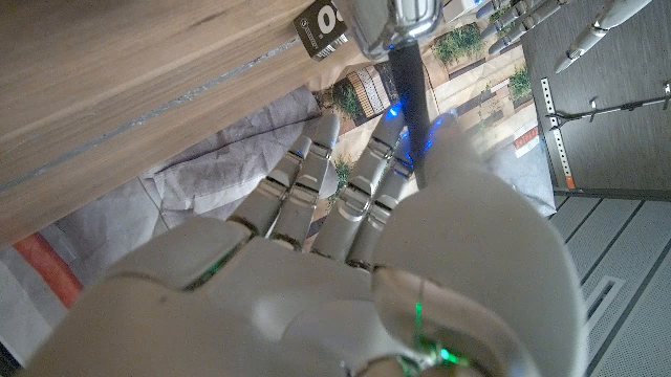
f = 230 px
How far away from the viewer does the point at (354,155) sit in centimetres? Digits only.
Answer: 64.4
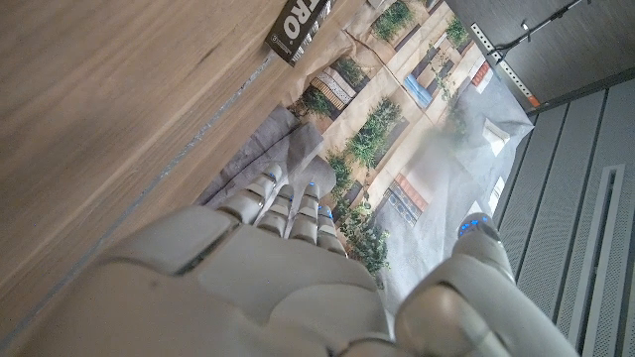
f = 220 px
How far away from the viewer does the point at (217,92) sit in centimetres? Digits only.
Answer: 29.3
